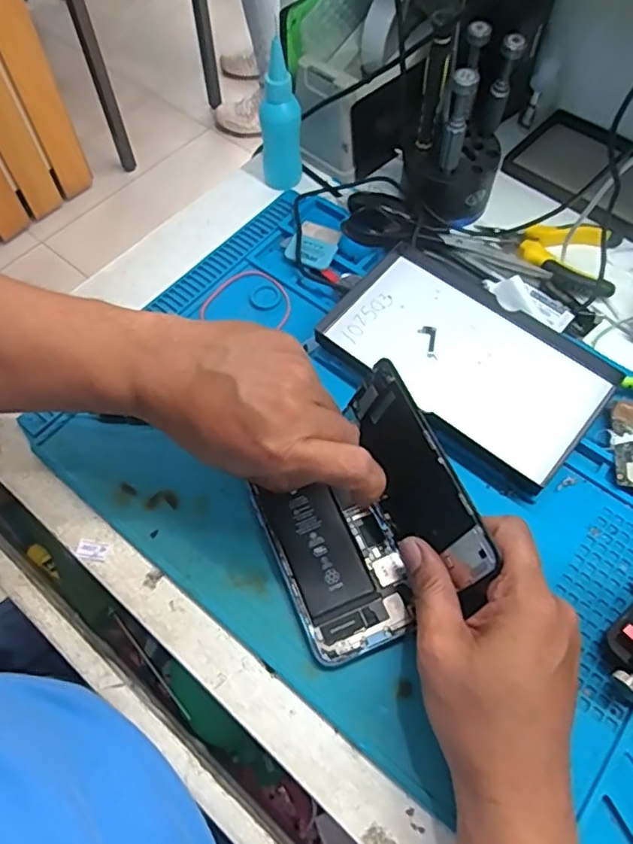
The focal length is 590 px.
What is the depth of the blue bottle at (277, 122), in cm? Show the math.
Edges: (277, 37), (276, 190)
True size parallel to the image plane ≈ 12.9 cm
Apparent size = √((277 − 276)² + (190 − 37)²) = 153 px
Depth = focal length × true size / apparent size = 590 × 12.9 / 153 = 49.7 cm
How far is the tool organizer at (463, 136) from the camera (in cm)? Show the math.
Edges: (482, 20), (438, 224)
True size parallel to the image plane ≈ 16.5 cm
Apparent size = √((482 − 438)² + (224 − 20)²) = 209 px
Depth = focal length × true size / apparent size = 590 × 16.5 / 209 = 46.6 cm
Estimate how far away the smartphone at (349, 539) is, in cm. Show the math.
Edges: (357, 390), (469, 618)
True size parallel to the image plane ≈ 15.3 cm
Apparent size = √((469 − 357)² + (618 − 390)²) = 254 px
Depth = focal length × true size / apparent size = 590 × 15.3 / 254 = 35.5 cm
